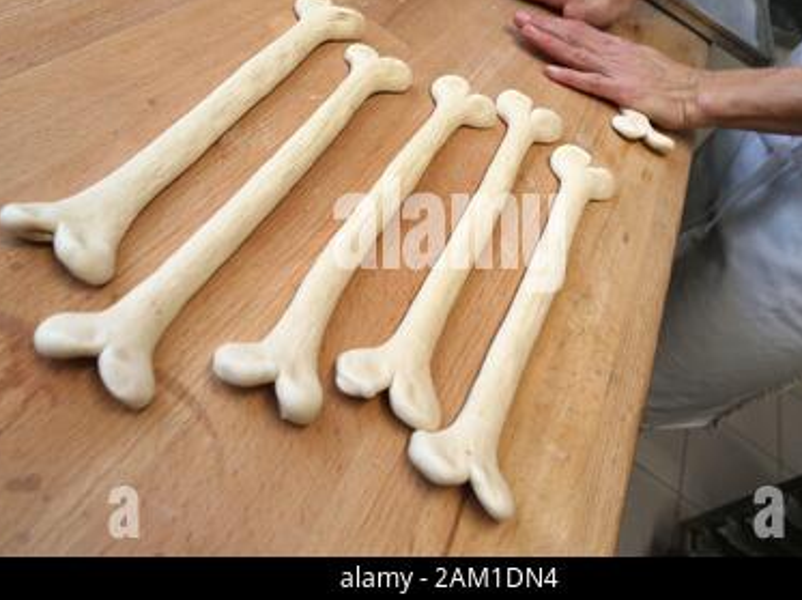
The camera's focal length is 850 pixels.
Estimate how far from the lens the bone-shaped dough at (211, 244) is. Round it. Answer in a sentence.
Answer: Its depth is about 74 centimetres.
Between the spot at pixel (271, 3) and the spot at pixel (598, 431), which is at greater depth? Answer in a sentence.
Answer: It's the spot at pixel (271, 3).
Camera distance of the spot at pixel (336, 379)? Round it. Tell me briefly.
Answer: Approximately 72 centimetres.
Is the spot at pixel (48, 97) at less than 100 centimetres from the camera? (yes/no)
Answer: Yes.
